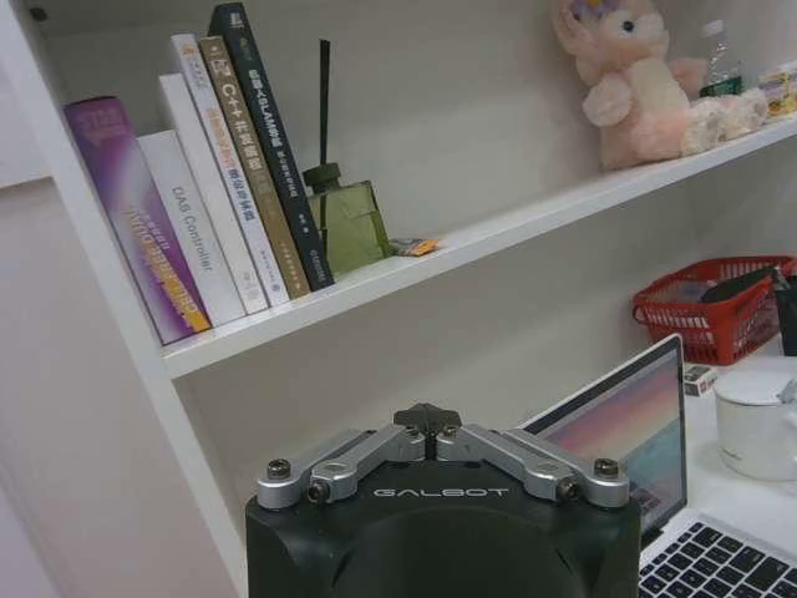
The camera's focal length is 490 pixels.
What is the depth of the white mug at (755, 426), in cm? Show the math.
True size ≈ 11.7 cm
Endpoints: (755, 371), (755, 477)
Size in the image = 477 - 371 = 106 px
Depth = focal length * true size / size in the image = 490 * 11.7 / 106 = 54.1 cm
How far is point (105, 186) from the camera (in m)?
0.389
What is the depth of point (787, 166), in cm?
79.5
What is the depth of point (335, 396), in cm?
67.3
